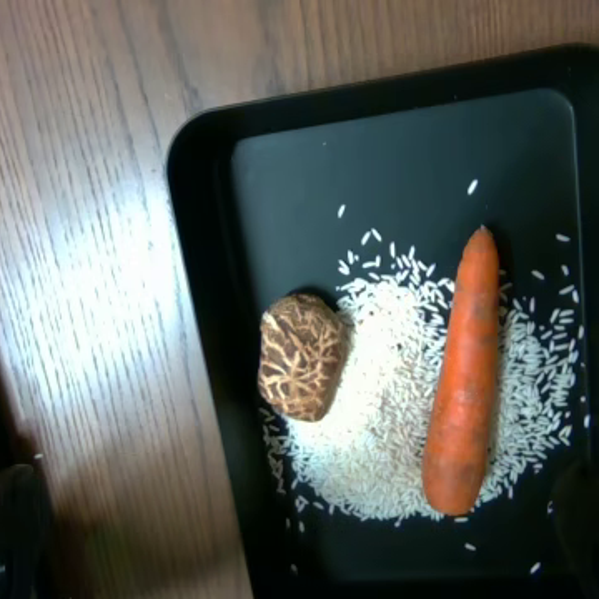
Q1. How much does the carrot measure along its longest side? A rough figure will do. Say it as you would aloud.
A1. One hundred thirty-three millimetres.

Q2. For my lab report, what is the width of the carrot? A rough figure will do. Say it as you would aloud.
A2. Twenty-three millimetres.

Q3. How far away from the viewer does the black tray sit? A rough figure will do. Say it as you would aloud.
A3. Two hundred thirty-seven millimetres.

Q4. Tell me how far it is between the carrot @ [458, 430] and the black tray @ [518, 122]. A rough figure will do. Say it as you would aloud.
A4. One hundred forty-one millimetres.

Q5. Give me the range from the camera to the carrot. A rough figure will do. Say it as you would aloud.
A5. Two hundred forty-nine millimetres.

